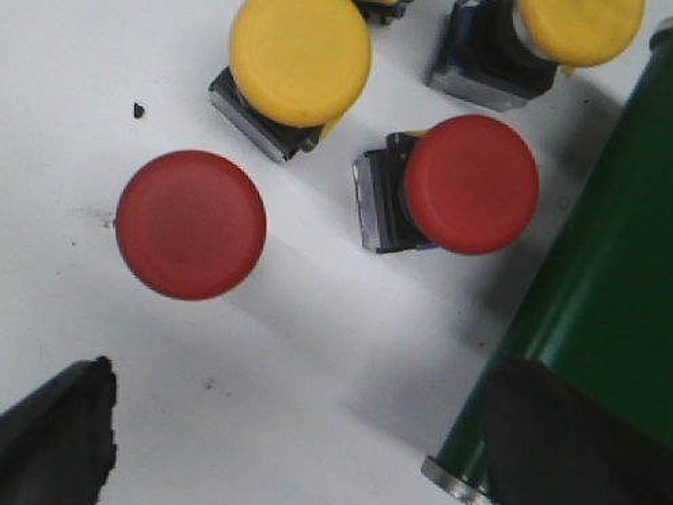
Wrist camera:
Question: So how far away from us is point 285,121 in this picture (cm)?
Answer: Maybe 17.6 centimetres.

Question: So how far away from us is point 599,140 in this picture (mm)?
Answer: Somewhere near 275 millimetres.

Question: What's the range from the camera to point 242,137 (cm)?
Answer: It's roughly 24.6 centimetres from the lens.

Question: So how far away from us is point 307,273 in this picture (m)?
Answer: The depth is 0.251 metres.

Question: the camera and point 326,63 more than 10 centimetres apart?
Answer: yes

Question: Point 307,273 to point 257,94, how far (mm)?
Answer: They're about 93 millimetres apart.

